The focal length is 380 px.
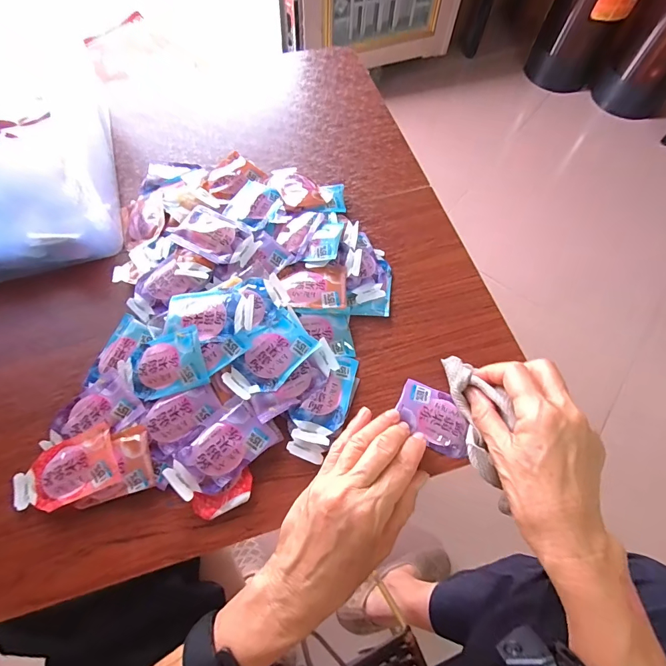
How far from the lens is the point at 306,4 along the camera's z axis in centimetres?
102.8

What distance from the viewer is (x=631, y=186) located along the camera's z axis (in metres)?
1.51

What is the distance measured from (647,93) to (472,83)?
1.949 ft

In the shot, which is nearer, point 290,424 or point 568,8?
point 290,424

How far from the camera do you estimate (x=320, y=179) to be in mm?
426

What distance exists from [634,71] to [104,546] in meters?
1.88

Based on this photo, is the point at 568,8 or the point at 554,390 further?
the point at 568,8

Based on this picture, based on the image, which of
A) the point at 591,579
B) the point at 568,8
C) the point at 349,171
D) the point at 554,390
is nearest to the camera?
the point at 591,579

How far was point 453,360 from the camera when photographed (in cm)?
32.3

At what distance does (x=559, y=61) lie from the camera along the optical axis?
54.23 inches

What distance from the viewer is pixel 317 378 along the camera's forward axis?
1.046 feet

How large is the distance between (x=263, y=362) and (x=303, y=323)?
0.162ft

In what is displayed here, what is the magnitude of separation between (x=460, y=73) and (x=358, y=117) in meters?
1.37

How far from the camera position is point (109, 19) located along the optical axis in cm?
133.1

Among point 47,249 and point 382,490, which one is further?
point 47,249

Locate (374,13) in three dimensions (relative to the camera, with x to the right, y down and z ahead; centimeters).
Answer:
(12.4, -95.0, 113.5)

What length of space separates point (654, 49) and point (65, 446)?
1.86m

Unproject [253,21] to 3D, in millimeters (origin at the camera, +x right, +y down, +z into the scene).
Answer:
(-350, -1370, 1676)

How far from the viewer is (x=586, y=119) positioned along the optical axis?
1.46 metres

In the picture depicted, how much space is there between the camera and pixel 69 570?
269mm

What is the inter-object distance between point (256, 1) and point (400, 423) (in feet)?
7.59

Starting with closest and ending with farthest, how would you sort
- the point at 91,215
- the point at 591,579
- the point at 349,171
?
1. the point at 591,579
2. the point at 91,215
3. the point at 349,171

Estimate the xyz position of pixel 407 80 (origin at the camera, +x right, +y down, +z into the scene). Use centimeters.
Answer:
(29.4, -99.9, 150.9)
